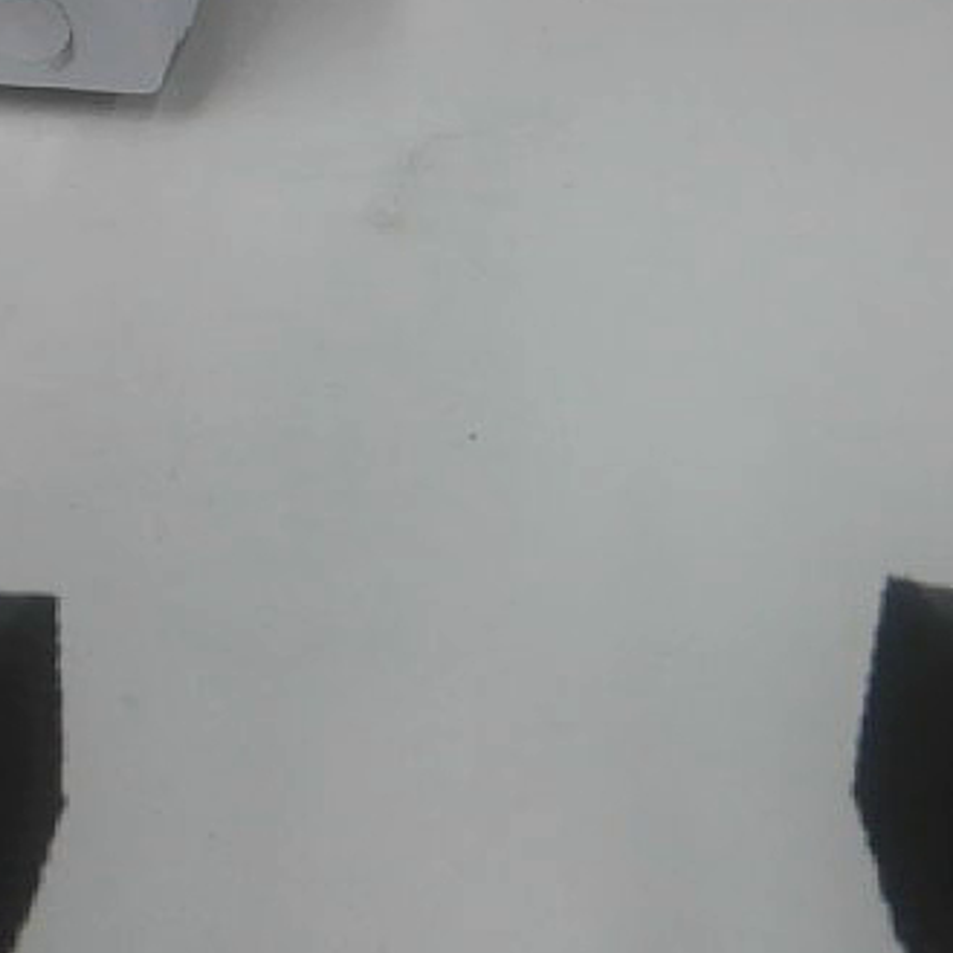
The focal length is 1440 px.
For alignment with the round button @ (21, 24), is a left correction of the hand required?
Yes
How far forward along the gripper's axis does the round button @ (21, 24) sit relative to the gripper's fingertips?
0.407 meters
